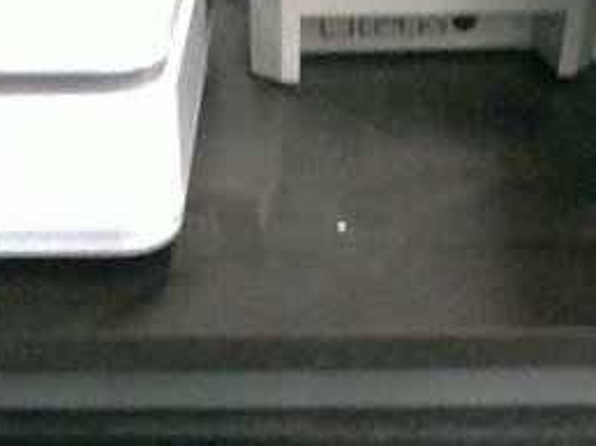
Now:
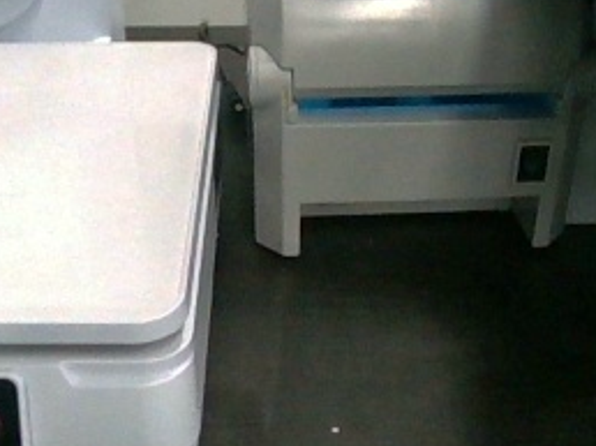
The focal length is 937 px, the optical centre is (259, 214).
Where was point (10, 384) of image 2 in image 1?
out of view
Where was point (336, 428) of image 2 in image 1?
[341, 224]
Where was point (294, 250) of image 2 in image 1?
[294, 76]
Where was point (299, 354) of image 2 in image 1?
[299, 166]
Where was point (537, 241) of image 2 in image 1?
[563, 67]
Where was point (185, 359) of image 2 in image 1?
[167, 104]
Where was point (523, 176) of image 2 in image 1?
out of view
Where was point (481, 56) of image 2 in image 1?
out of view
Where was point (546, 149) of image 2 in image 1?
out of view
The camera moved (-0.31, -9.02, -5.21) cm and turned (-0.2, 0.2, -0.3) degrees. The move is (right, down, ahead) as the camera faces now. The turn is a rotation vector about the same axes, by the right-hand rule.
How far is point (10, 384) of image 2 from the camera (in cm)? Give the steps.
Match in image 1: out of view, so can't triangulate
Depth ≈ 33.7 cm
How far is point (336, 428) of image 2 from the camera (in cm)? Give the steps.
Match in image 1: (341, 224)
Lens distortion: small
Without the rotation = (341, 224) rotated by (0.2, -0.2, 0.3) degrees = (338, 221)
Parallax in y = 221 - 428 = -207 px
Pixels from centre = 221 - 214 = 7 px
Depth = (focal length · move down - pixels from centre · move ahead) / parallax = (937 · (-9.02) - 7 · (-5.21)) / (-207) = (-8451.74 - (-36.47)) / (-207) = -8415.27 / (-207) = 40.7 cm
